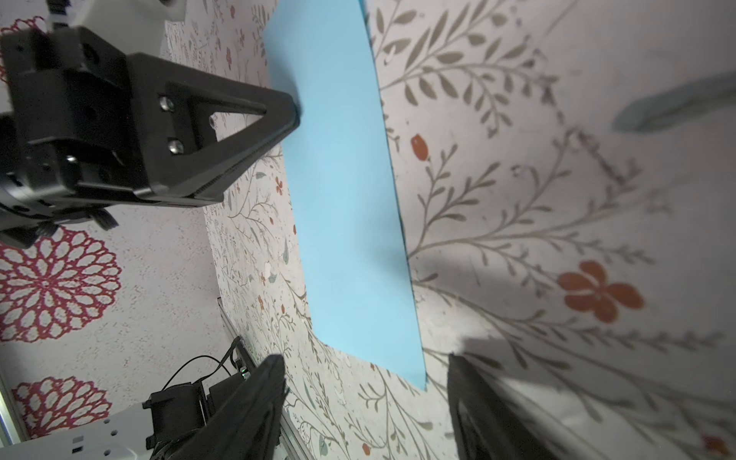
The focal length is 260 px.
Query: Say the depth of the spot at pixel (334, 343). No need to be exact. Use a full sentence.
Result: Seen from the camera, the spot at pixel (334, 343) lies at a depth of 0.18 m.
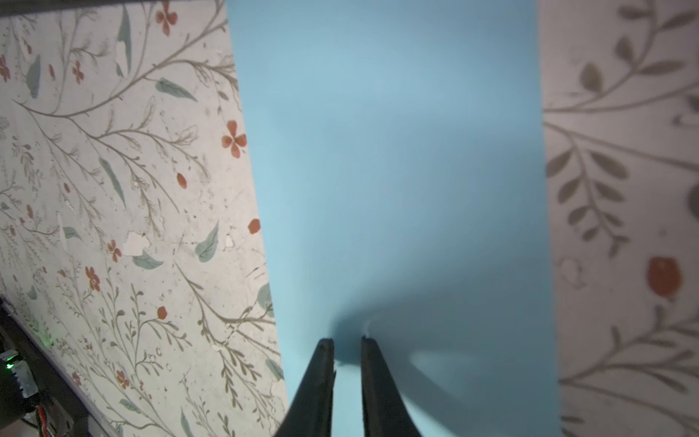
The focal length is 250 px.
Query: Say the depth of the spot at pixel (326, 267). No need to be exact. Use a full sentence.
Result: Seen from the camera, the spot at pixel (326, 267) lies at a depth of 0.10 m.
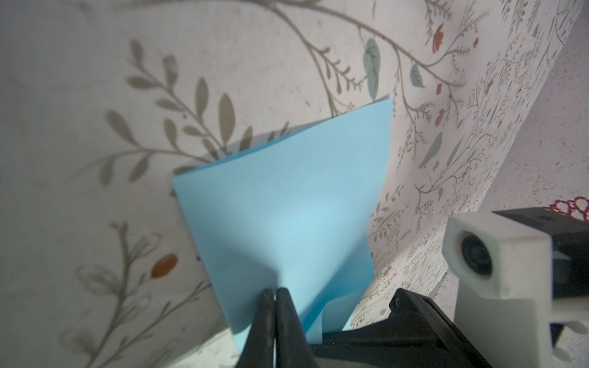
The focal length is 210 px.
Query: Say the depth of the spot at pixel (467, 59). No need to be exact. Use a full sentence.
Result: Seen from the camera, the spot at pixel (467, 59) lies at a depth of 0.14 m.
